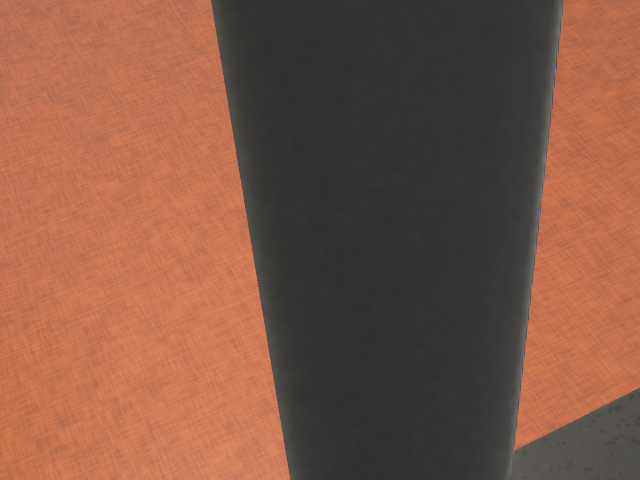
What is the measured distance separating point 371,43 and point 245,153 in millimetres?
57

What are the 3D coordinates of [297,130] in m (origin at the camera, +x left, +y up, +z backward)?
(0.005, 0.024, -0.207)

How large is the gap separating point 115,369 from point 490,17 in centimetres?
147.5

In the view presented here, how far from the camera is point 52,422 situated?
59.98 inches

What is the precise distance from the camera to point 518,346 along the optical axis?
275mm

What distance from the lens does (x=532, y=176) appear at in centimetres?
22.8

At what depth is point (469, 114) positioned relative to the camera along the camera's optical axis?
0.200 meters

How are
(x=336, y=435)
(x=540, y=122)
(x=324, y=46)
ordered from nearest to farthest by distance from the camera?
(x=324, y=46), (x=540, y=122), (x=336, y=435)

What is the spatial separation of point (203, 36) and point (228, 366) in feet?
2.896

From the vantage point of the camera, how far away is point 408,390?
25.6 cm

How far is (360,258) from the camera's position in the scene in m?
0.225

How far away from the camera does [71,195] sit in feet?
6.017

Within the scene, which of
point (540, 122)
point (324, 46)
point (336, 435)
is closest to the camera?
point (324, 46)

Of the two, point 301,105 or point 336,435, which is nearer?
point 301,105

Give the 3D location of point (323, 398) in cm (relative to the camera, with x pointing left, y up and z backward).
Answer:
(-0.1, -4.6, -27.1)

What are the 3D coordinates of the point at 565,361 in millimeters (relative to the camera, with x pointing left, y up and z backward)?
(-419, -207, -1592)

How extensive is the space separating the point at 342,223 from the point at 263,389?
136.9 centimetres

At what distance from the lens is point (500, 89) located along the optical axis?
0.200 m

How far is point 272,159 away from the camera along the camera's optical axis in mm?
218

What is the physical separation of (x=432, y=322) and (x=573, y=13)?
2.098m

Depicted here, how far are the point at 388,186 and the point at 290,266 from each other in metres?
0.043
